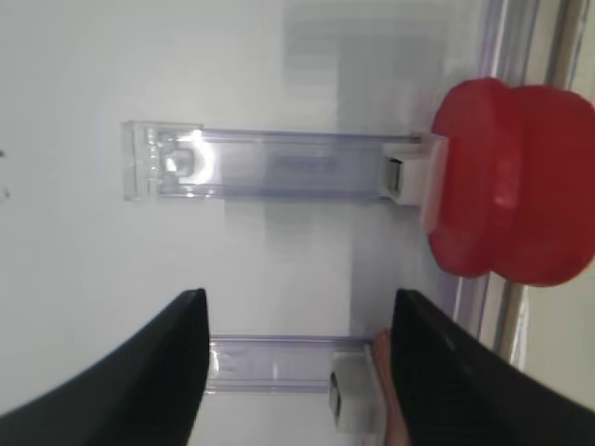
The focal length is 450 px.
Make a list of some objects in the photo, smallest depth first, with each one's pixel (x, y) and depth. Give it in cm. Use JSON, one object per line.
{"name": "red plastic object", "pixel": [551, 238], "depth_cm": 15.8}
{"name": "red plastic object", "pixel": [480, 120], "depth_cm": 16.3}
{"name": "brown object", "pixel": [397, 434], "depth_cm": 18.7}
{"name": "white plastic clip", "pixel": [412, 175], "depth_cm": 19.2}
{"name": "clear plastic strip", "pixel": [509, 25], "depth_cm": 21.6}
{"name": "white plastic clip", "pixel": [357, 404], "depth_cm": 21.9}
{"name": "clear plastic strip", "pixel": [238, 364], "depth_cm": 26.1}

